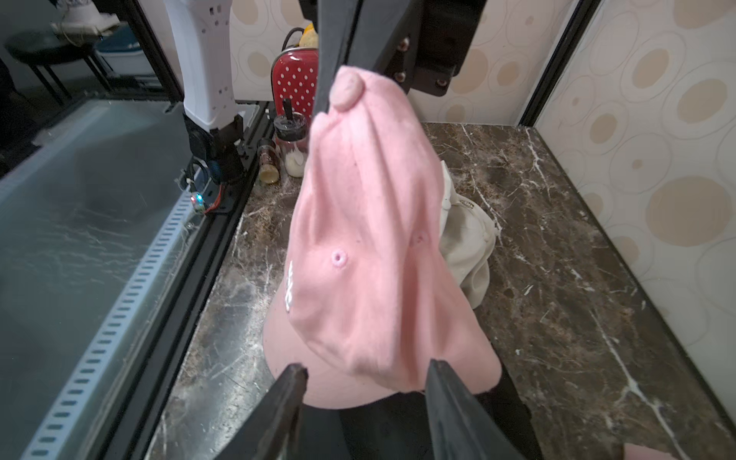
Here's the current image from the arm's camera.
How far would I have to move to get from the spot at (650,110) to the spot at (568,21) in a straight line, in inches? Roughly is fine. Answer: 11 inches.
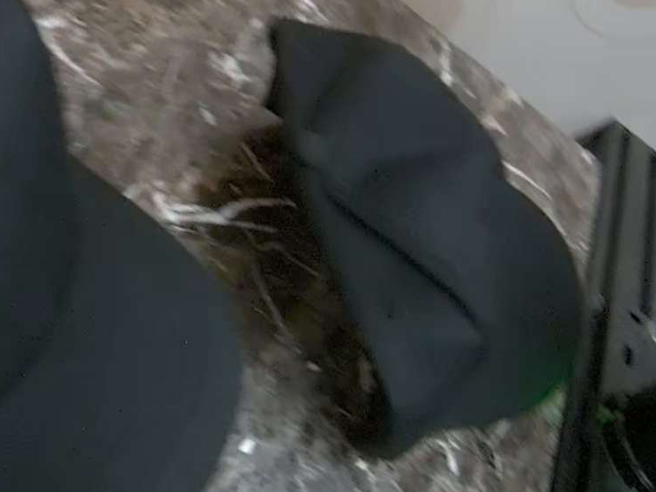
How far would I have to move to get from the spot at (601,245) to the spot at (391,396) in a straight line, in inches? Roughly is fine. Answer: 12 inches.
